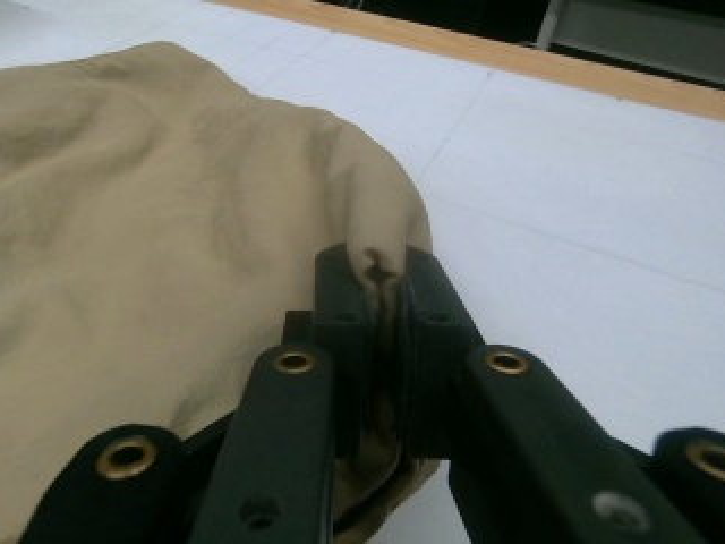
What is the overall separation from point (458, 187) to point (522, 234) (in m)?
0.040

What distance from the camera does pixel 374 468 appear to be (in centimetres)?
9.1

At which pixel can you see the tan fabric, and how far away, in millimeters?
(374, 243), 104 millimeters

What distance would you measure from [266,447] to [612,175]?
25.5cm

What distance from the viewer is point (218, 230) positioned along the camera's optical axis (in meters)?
0.193

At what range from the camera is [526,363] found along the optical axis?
7.2 centimetres

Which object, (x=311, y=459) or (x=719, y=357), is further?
(x=719, y=357)

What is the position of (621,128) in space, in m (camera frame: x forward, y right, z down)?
(0.292, 0.149, -0.083)

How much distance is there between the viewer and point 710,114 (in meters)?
0.314

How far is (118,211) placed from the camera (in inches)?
7.96

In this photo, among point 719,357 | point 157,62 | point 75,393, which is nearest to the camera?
point 75,393

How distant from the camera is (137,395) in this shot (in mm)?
152

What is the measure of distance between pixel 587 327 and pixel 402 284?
122 millimetres

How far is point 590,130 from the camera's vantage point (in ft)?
0.945

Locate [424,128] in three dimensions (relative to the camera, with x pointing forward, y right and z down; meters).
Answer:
(0.277, 0.034, -0.080)

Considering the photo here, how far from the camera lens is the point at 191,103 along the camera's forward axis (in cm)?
24.3

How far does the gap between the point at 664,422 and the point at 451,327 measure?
4.95 inches

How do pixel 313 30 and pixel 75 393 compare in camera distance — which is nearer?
pixel 75 393
